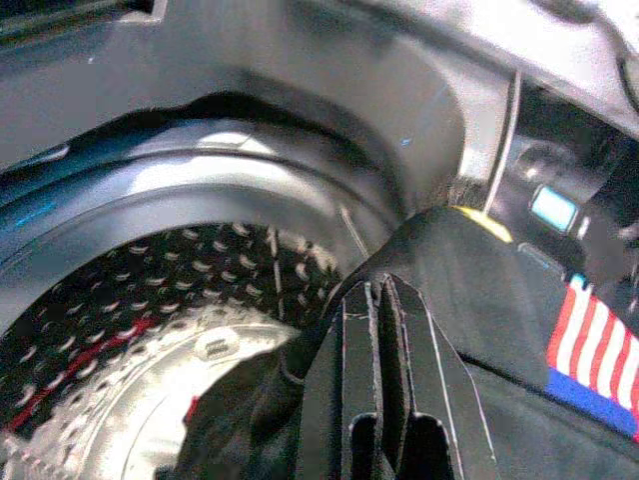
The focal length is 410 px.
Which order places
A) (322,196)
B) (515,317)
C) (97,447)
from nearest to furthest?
(515,317) → (322,196) → (97,447)

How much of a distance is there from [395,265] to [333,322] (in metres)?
0.046

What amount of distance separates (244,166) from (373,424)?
32.6 centimetres

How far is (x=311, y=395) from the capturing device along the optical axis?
7.0 cm

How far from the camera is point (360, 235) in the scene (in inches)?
14.82

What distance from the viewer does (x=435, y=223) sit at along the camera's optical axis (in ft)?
0.475

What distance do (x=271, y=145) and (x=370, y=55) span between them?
0.127 meters

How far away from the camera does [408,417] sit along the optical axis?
0.215 feet

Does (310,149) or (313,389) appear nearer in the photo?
(313,389)

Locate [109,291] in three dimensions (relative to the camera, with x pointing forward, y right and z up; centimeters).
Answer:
(42.4, -22.2, -5.4)

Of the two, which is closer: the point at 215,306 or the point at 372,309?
the point at 372,309

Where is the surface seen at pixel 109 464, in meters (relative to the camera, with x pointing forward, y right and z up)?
(0.520, -0.273, -0.288)

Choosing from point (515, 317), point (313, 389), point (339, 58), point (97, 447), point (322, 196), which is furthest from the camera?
point (97, 447)

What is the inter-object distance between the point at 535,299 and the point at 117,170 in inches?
12.54

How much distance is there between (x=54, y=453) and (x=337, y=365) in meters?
0.579

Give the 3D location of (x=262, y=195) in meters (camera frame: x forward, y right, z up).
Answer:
(0.381, -0.056, 0.041)

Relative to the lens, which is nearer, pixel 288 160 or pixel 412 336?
pixel 412 336

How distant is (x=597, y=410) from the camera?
4.48 inches

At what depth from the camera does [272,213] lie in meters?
0.388

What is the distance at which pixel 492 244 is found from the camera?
14.0cm

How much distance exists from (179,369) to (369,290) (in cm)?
54.5

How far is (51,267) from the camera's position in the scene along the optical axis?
0.326m

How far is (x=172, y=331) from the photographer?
1.842 feet
